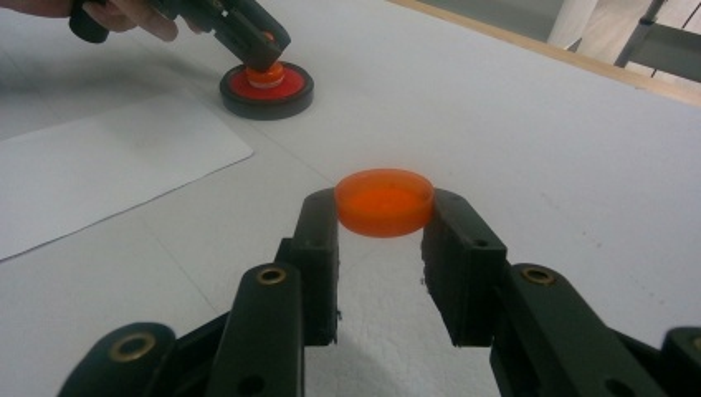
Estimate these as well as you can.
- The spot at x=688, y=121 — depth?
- It's 28.6 centimetres away.
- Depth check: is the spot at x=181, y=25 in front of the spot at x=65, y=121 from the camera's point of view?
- No.
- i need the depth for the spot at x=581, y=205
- Around 20.9 centimetres.
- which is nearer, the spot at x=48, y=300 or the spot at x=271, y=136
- The spot at x=48, y=300 is closest.
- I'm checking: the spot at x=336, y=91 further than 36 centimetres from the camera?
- No.
